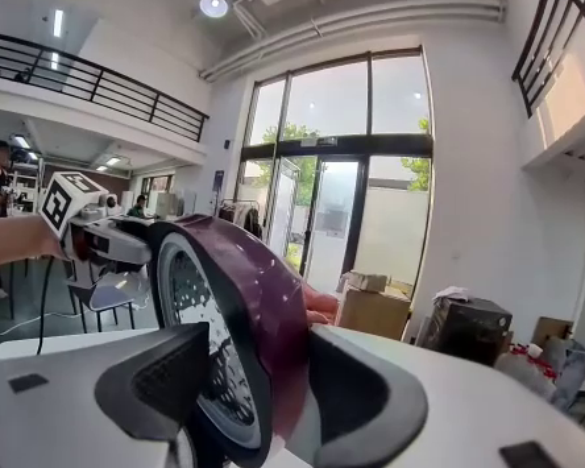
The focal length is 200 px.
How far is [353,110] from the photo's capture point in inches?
117.86

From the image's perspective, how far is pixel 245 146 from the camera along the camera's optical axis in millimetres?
4022

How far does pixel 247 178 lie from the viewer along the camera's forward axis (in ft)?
13.322

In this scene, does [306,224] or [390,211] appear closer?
[390,211]

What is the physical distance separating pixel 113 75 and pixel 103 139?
4.845ft

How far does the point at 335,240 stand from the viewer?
121.17 inches

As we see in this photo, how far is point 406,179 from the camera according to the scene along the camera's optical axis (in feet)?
8.683

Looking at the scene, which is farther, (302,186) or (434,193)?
(302,186)

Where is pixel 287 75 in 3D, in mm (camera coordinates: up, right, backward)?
(3346, 8, -3582)

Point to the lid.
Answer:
(233, 280)

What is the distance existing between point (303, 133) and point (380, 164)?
1480 mm

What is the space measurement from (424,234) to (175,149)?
4.825 m

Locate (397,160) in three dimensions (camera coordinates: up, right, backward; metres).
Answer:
(1.048, 1.541, -2.703)

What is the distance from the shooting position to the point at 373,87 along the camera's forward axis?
2.822 metres

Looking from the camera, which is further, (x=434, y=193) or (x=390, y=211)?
(x=390, y=211)

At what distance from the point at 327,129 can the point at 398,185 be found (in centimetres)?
150.1

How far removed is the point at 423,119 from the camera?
248.6cm

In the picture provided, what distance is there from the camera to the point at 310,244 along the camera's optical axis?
3253 mm
